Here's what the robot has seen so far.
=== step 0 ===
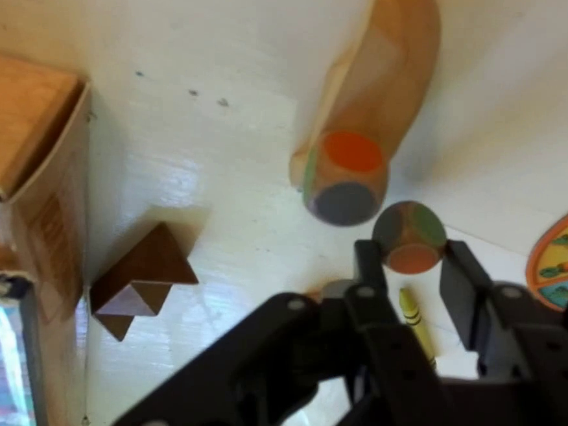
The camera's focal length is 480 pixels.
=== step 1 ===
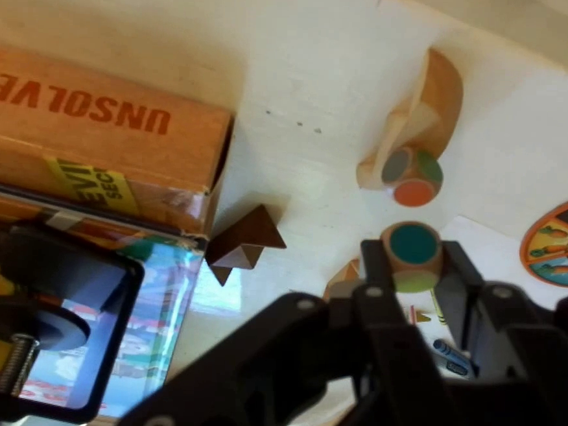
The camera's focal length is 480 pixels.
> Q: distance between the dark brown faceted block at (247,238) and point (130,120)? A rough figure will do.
10 cm.
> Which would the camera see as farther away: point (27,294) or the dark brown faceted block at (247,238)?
The dark brown faceted block at (247,238).
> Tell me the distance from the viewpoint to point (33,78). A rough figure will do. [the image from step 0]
14 cm.
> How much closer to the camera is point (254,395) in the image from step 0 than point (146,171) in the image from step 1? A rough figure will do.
9 cm.
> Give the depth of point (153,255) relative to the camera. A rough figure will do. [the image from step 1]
21 cm.
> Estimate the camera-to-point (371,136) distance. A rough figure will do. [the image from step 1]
22 cm.
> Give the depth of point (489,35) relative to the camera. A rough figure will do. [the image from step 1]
18 cm.
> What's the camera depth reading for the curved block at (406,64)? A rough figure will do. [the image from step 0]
11 cm.
